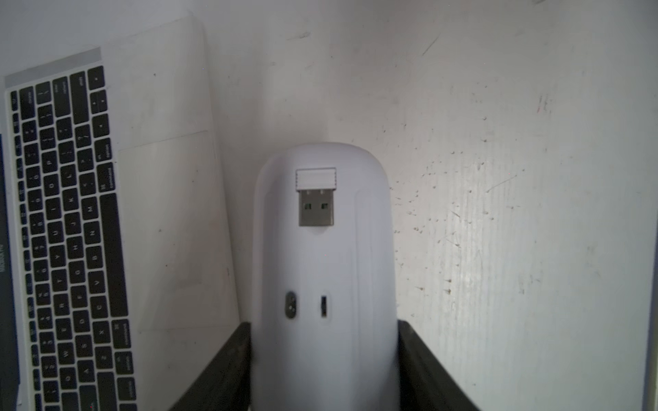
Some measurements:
Checking the laptop at pixel (167, 213) against the wireless mouse at pixel (324, 256), the farther from the camera turns out to be the laptop.
Pixel (295, 205) and pixel (139, 132) differ in depth, and the closer of them is pixel (295, 205).
The receiver at pixel (316, 197) appears at a camera distance of 0.081 metres.
Pixel (204, 122) is at a depth of 0.179 metres.
The range from the camera to pixel (280, 387) is 0.072 metres.
